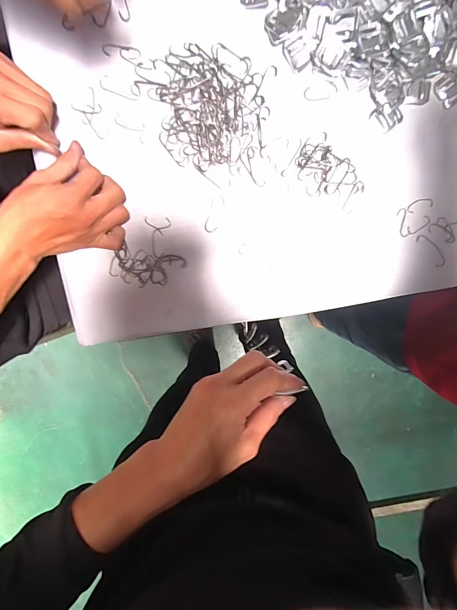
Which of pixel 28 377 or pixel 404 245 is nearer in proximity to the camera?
pixel 404 245

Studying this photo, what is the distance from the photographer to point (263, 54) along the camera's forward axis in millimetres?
346

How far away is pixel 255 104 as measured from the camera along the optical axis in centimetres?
35.5

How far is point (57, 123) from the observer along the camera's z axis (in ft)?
1.132

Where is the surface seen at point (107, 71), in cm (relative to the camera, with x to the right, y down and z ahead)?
(-13.4, -25.8, 34.0)

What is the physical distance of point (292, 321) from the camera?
3.858ft

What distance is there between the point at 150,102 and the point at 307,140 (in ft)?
0.610

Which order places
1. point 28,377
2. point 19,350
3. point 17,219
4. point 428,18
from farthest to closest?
point 28,377 > point 19,350 > point 428,18 > point 17,219

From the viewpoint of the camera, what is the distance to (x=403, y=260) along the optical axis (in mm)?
390

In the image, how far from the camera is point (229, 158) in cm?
36.1

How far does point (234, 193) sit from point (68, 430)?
4.182ft

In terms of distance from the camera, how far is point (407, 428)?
130.1 centimetres

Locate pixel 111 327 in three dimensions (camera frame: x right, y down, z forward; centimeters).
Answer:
(-14.4, 2.8, 37.9)

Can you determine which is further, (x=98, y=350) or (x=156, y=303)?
(x=98, y=350)

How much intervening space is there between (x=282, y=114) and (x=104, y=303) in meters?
0.306

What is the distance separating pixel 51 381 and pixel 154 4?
123.3 centimetres

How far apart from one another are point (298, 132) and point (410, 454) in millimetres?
1423

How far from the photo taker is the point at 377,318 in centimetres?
58.2

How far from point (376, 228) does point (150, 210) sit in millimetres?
279

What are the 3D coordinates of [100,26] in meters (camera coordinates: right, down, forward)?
(-0.139, -0.301, 0.333)

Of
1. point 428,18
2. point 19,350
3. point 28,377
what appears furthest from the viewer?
point 28,377

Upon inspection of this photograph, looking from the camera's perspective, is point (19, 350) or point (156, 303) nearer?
point (156, 303)

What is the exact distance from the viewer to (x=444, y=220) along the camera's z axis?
0.388 metres
